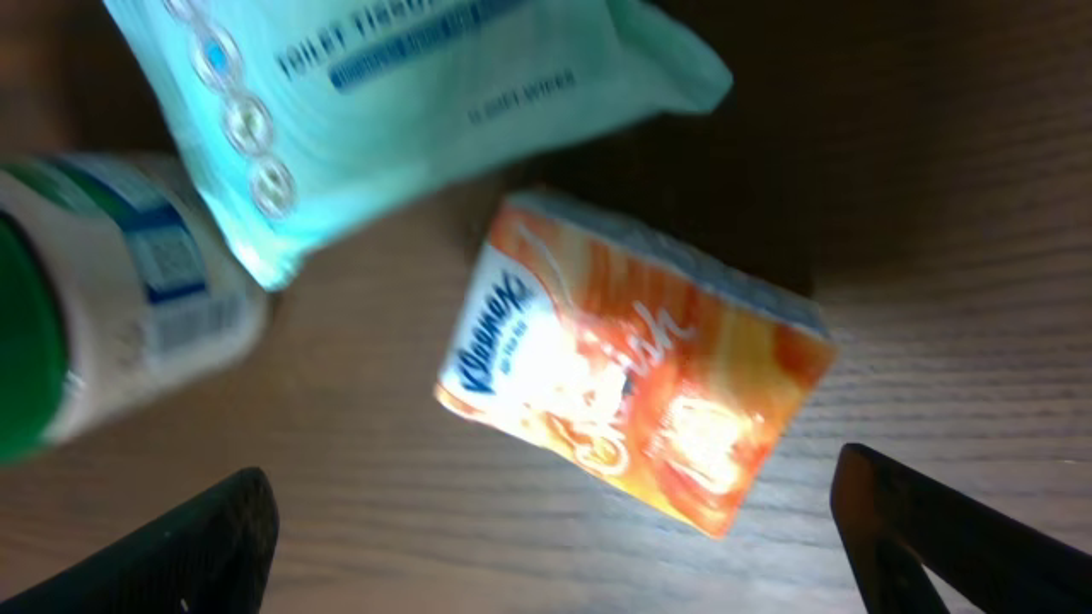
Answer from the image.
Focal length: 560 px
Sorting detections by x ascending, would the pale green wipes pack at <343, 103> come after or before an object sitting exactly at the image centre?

before

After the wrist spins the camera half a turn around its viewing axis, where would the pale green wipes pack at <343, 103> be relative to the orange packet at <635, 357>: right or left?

right

